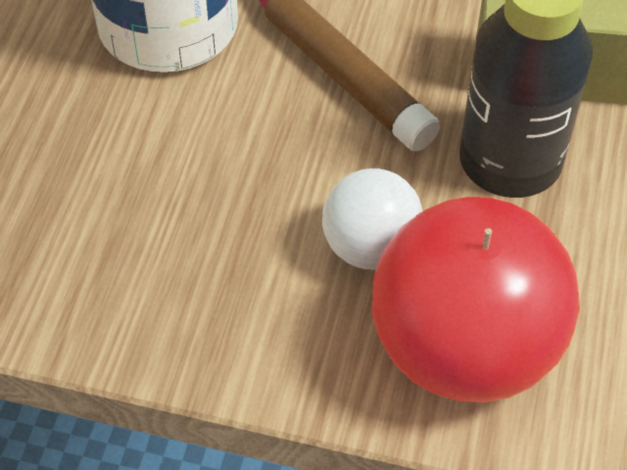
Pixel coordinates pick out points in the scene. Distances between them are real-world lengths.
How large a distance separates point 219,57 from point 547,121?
174 mm

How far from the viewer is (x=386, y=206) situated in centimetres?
52.9

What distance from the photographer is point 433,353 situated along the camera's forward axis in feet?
1.57

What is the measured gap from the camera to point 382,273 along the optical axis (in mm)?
496

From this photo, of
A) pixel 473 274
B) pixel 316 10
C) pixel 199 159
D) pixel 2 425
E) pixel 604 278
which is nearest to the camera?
pixel 473 274

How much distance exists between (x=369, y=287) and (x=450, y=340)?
0.09 m

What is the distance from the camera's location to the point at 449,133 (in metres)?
0.60

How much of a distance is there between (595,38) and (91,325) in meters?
0.26

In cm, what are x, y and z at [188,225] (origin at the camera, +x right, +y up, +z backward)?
(-5.5, 0.4, -57.3)

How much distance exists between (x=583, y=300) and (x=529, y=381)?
76 millimetres

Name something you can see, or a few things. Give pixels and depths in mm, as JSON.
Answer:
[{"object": "bottle", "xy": [524, 95], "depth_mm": 524}]

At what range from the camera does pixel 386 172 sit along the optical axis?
542mm

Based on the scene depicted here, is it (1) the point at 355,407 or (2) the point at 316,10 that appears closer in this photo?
(1) the point at 355,407

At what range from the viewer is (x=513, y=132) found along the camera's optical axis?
544 millimetres

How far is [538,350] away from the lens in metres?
0.48

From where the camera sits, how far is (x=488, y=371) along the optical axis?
0.48 m

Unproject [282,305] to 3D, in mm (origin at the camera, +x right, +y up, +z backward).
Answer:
(-13, -30, -550)
